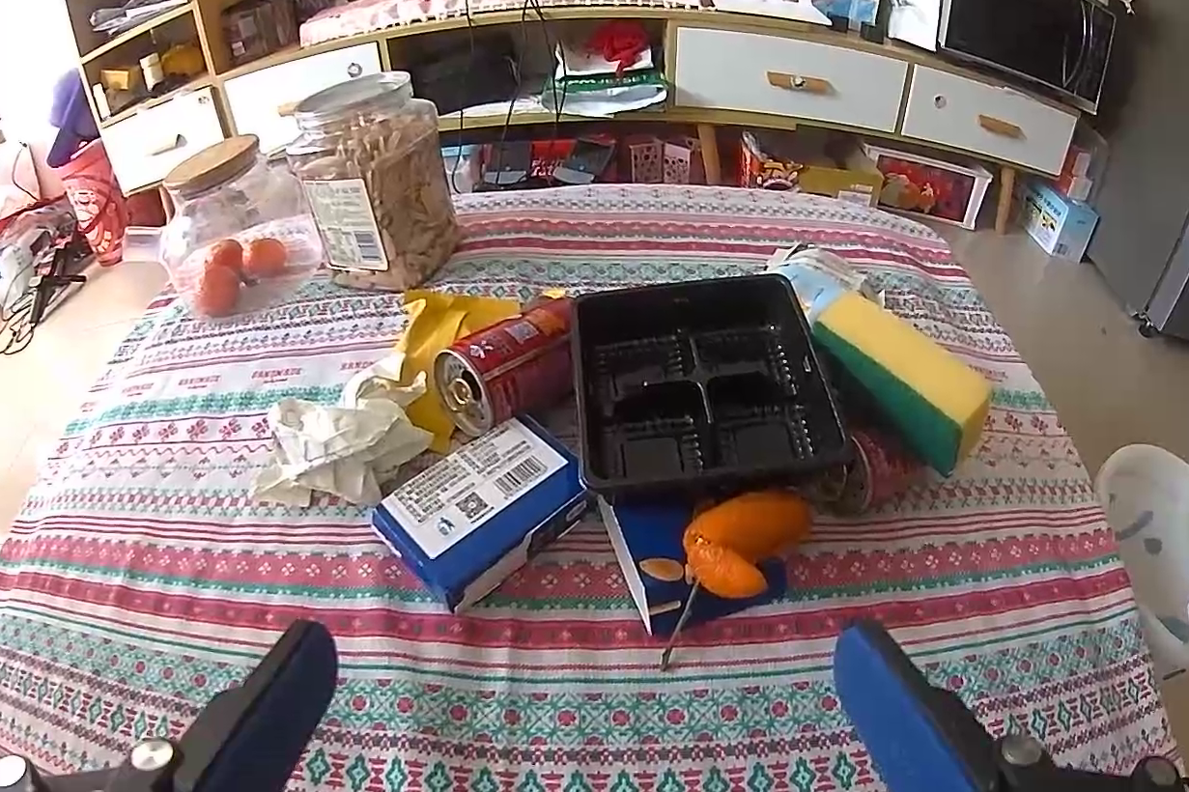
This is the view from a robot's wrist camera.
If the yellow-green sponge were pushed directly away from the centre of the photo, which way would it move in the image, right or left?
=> right
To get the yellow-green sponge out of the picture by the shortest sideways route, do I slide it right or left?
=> right
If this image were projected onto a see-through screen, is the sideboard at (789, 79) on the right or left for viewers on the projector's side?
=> right
